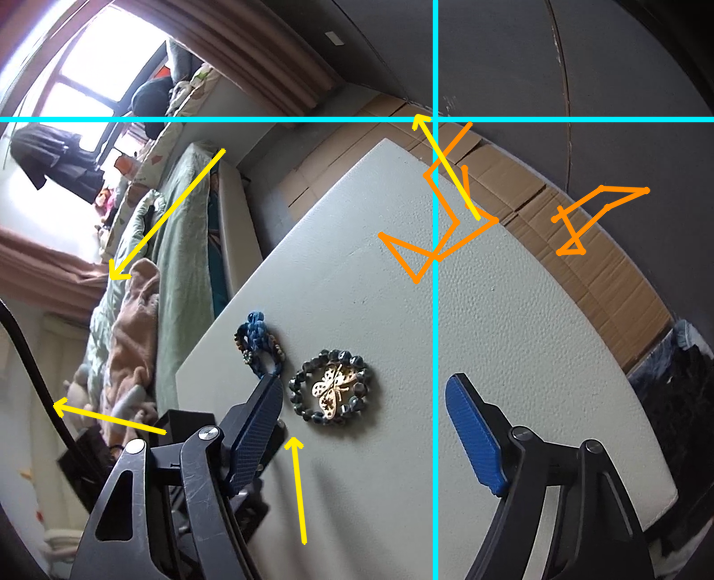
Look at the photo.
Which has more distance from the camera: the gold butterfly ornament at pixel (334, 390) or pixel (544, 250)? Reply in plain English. When pixel (544, 250) and the gold butterfly ornament at pixel (334, 390) are compared by camera distance, the farther is pixel (544, 250).
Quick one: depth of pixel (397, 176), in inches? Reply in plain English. The distance between the lens and pixel (397, 176) is 8.1 inches.
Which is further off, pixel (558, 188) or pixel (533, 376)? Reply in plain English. Of pixel (558, 188) and pixel (533, 376), the more distant from the viewpoint is pixel (558, 188).
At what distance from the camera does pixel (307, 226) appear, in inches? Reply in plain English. Pixel (307, 226) has a depth from the camera of 10.0 inches.
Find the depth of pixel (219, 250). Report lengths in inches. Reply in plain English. In this image, the depth of pixel (219, 250) is roughly 28.8 inches.
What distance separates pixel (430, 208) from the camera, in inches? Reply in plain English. Pixel (430, 208) is at a depth of 7.1 inches.
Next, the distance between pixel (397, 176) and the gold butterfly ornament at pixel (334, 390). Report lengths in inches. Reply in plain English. From pixel (397, 176) to the gold butterfly ornament at pixel (334, 390) it is 6.8 inches.
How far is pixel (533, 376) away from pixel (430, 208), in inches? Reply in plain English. Straight-line distance, pixel (533, 376) to pixel (430, 208): 5.1 inches.
